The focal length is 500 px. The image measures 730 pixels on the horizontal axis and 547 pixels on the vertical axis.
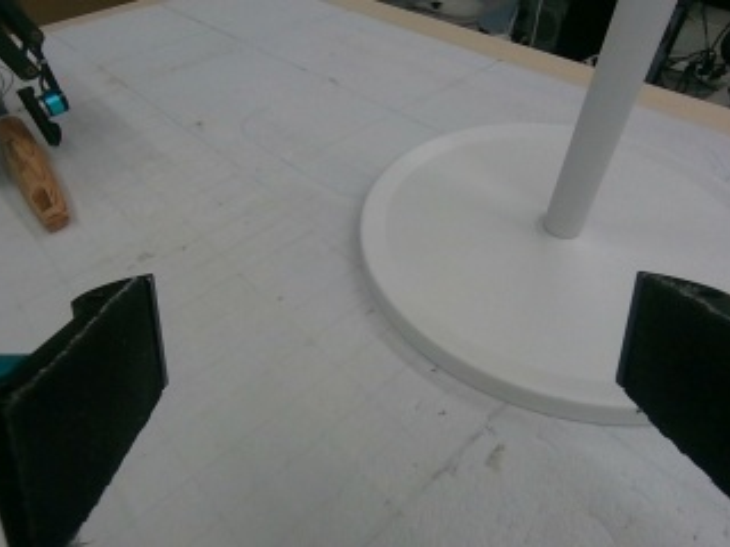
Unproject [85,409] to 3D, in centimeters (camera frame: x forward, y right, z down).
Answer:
(6.3, -3.7, 1.8)

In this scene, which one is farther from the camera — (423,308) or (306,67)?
(306,67)

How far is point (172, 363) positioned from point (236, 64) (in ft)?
1.060

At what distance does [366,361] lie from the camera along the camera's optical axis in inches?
8.41

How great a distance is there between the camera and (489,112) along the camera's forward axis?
36.8 centimetres

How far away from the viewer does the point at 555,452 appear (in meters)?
0.184

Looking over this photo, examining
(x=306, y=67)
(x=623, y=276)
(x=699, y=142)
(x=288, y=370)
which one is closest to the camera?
(x=288, y=370)

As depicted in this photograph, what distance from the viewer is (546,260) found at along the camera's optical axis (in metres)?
0.241

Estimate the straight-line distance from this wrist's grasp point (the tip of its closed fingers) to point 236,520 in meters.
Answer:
0.106

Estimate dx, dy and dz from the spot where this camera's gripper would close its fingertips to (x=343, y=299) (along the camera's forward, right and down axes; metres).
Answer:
(0.126, -0.013, 0.006)

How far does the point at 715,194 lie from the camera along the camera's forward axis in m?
0.278

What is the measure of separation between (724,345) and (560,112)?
32.8 cm

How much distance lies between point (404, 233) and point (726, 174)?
0.679 feet

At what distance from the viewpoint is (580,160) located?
8.90 inches

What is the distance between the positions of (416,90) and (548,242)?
0.663 ft

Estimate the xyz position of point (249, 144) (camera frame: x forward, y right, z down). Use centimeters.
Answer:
(34.1, -8.0, -9.0)

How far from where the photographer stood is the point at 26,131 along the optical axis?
0.322m

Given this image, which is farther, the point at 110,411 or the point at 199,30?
the point at 199,30

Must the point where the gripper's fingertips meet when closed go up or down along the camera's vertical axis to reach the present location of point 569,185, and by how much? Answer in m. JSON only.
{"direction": "up", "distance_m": 0.047}

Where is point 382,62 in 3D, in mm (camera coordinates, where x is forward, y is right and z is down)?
(435, 15, -185)

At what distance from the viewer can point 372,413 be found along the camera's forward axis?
196mm

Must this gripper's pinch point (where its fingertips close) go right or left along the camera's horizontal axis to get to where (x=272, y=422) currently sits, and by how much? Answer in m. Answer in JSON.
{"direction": "left", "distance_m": 0.039}

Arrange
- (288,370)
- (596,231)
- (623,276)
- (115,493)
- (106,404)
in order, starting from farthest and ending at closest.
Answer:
1. (596,231)
2. (623,276)
3. (288,370)
4. (115,493)
5. (106,404)

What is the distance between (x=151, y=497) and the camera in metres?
0.172

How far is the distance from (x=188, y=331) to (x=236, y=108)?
221 millimetres

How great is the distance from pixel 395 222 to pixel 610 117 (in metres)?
0.107

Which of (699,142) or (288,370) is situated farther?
(699,142)
